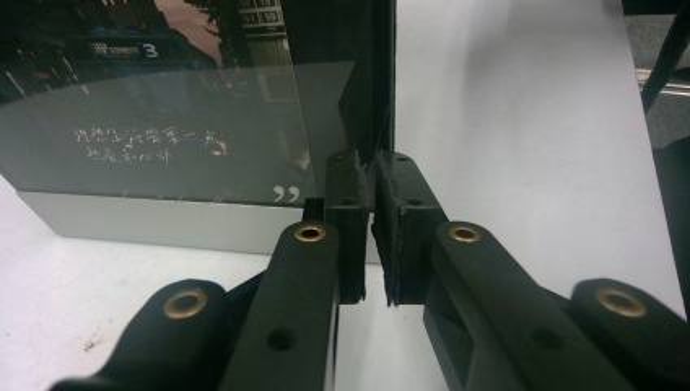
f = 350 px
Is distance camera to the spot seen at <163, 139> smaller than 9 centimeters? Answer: No.
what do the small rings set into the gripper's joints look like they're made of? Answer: brass-coloured metal
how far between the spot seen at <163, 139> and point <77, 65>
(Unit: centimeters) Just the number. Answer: 3.1
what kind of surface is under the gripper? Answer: It's a plain white tabletop.
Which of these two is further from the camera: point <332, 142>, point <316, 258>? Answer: point <332, 142>
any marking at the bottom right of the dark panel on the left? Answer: Yes, there's a pale closing quotation mark printed there.
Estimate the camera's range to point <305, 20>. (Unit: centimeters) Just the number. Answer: 8.0
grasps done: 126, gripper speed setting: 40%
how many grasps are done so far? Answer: 126 grasps
